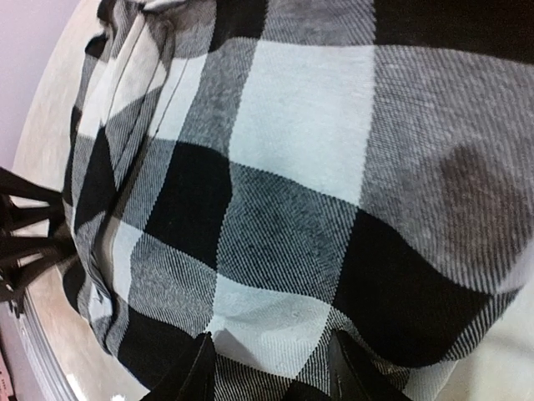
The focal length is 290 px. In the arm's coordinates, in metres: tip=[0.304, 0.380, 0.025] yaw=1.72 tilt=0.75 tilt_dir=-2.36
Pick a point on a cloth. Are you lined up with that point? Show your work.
Cloth: pixel (297, 170)
Spot straight below the gripper: (271, 346)
Error right in the picture ≈ 0.018 m
Error up in the picture ≈ 0.058 m
Picture right, in the arm's axes = (cos(yaw), sin(yaw)) = (cos(1.72), sin(1.72)) = (-0.149, 0.989)
Picture up, in the arm's axes = (-sin(yaw), cos(yaw)) = (-0.989, -0.149)
Move = error right * picture right + error up * picture up = 0.018 * (-0.149, 0.989) + 0.058 * (-0.989, -0.149) = (-0.060, 0.009) m
Goal = tip + move = (0.304, 0.380) + (-0.060, 0.009) = (0.244, 0.389) m
Distance to move = sqrt((-0.060)^2 + 0.009^2) = 0.061 m
Lined up (within 0.02 m)? 0.061 >= 0.02, so no
